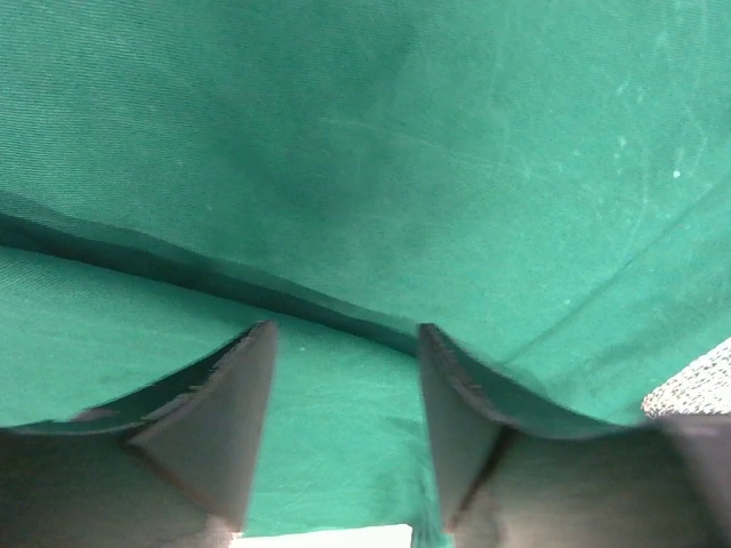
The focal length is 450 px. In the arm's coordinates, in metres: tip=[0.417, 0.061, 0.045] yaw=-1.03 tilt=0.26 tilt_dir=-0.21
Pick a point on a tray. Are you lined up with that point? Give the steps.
Tray: at (703, 383)
Spot straight below the gripper: (338, 278)
Gap right in the image ≈ 0.208 m
Gap up in the image ≈ -0.104 m
Image right, in the arm's axes = (cos(yaw), sin(yaw)) = (cos(-1.03), sin(-1.03)) = (0.515, -0.857)
Image up, in the arm's axes = (-sin(yaw), cos(yaw)) = (0.857, 0.515)
Move = gap right · image right + gap up · image up = 0.208 · (0.515, -0.857) + (-0.104) · (0.857, 0.515) = (0.018, -0.232) m
Goal = tip + move = (0.417, 0.061) + (0.018, -0.232) = (0.435, -0.171) m
Length of the move = √(0.018² + (-0.232)²) = 0.233 m
Lined up (within 0.02 m)? 0.233 ≥ 0.02, so no
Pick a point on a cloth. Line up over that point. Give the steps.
Cloth: at (366, 171)
Spot straight below the gripper: (338, 278)
Gap right in the image ≈ 0.011 m
Gap up in the image ≈ 0.044 m
Image right, in the arm's axes = (cos(yaw), sin(yaw)) = (cos(-1.03), sin(-1.03)) = (0.515, -0.857)
Image up, in the arm's axes = (-sin(yaw), cos(yaw)) = (0.857, 0.515)
Move = gap right · image right + gap up · image up = 0.011 · (0.515, -0.857) + 0.044 · (0.857, 0.515) = (0.043, 0.013) m
Goal = tip + move = (0.417, 0.061) + (0.043, 0.013) = (0.460, 0.074) m
Length of the move = √(0.043² + 0.013²) = 0.045 m
Lined up before the move (within 0.02 m)? 0.045 ≥ 0.02, so no
